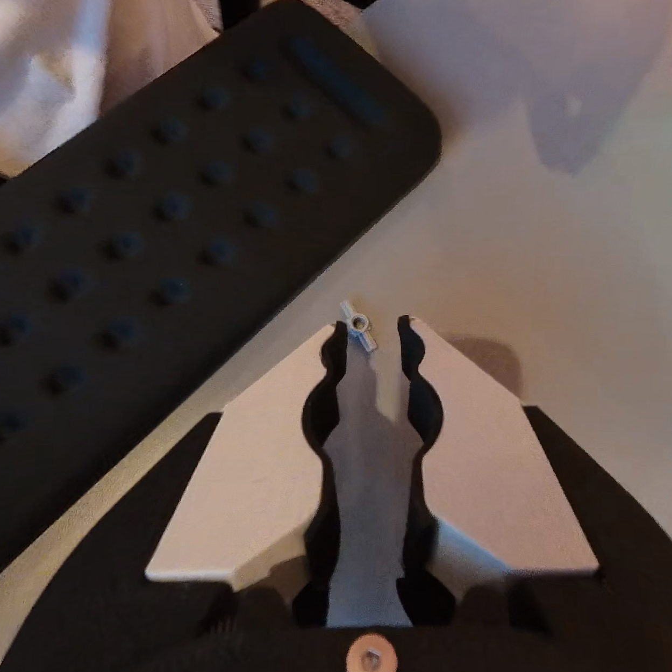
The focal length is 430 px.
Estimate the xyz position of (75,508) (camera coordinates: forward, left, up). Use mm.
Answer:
(159, 90, -61)

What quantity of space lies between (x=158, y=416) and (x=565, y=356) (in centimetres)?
16.2

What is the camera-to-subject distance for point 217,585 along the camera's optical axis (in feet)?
0.20

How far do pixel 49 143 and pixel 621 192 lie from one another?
0.860 feet

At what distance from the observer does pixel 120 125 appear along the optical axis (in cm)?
17.7

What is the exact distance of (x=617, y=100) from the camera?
211mm

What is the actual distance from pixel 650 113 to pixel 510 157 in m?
0.08

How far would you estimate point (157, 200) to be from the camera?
0.552 ft

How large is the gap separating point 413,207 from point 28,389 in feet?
0.52

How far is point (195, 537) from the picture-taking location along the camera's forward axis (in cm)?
6.9

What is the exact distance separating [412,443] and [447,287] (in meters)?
0.07

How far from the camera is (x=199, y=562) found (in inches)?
2.58

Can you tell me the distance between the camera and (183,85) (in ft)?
0.60

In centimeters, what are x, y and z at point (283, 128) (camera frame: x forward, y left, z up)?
(17.9, 1.9, 8.1)

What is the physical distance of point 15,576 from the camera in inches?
6.02

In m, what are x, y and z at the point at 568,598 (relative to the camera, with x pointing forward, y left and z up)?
(0.055, -0.033, -0.037)

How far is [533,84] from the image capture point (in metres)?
0.21
